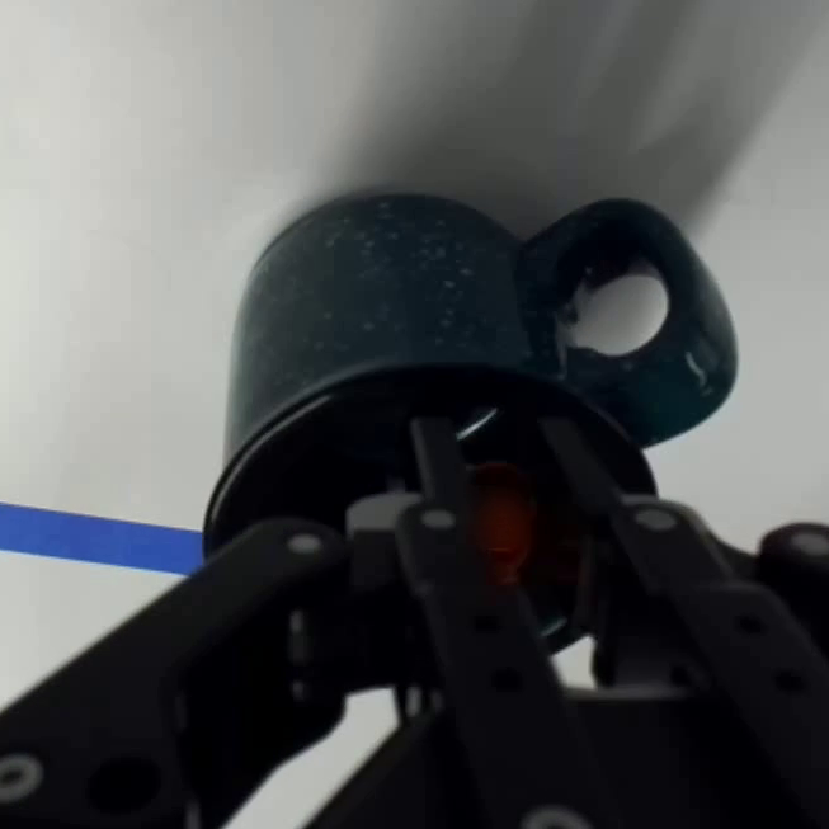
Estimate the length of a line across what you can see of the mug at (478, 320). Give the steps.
True size ~ 12.1 cm
Endpoints: (236, 326), (727, 315)
Size in pixels = sqrt((727 - 236)**2 + (326 - 315)**2) = 491 px
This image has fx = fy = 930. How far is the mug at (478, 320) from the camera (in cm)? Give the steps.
Depth = focal length * true size / size in pixels = 930 * 12.1 / 491 = 22.9 cm
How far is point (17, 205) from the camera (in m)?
0.26
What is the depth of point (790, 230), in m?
0.28
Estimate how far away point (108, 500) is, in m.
0.33
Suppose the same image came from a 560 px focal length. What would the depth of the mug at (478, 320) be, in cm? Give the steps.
Depth = focal length * true size / size in pixels = 560 * 12.1 / 491 = 13.8 cm
